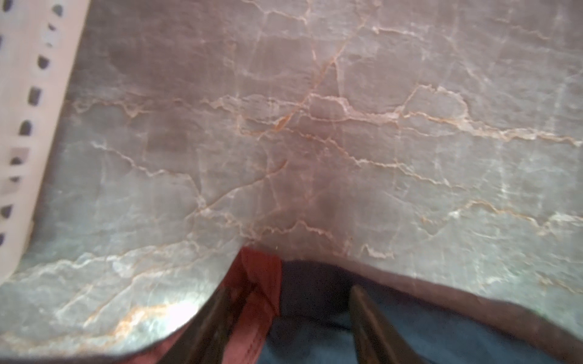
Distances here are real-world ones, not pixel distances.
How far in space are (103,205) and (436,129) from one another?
164 millimetres

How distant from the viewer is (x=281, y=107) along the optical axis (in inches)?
3.85

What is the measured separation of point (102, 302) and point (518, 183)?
213 millimetres

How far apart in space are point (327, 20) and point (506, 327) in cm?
17.1

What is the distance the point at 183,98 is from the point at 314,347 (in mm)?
127

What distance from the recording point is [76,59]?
9.4cm

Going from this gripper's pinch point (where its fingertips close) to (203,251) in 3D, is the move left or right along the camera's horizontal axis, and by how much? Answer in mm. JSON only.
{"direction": "left", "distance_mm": 41}

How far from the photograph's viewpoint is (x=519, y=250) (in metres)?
0.104

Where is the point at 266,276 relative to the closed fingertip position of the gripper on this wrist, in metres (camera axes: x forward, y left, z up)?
(0.003, 0.010, 0.008)

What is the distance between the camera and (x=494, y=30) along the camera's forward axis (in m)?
0.099

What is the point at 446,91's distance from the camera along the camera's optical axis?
0.099 metres

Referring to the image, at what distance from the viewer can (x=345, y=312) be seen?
0.328ft

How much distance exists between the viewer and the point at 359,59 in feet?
0.321

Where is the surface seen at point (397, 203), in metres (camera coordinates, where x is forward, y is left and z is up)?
(0.101, -0.053, -0.011)

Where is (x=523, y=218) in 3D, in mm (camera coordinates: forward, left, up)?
(103, -119, -18)

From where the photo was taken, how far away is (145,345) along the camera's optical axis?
0.101 meters

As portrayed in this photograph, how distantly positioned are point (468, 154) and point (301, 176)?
83 mm

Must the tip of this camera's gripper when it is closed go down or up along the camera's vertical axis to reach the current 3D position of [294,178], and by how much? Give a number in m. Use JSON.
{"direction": "up", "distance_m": 0.052}

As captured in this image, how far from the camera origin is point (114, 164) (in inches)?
3.81

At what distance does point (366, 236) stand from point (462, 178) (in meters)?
0.055

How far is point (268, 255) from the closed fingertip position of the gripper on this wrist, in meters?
0.020

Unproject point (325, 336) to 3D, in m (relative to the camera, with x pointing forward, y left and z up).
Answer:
(0.098, -0.017, -0.071)
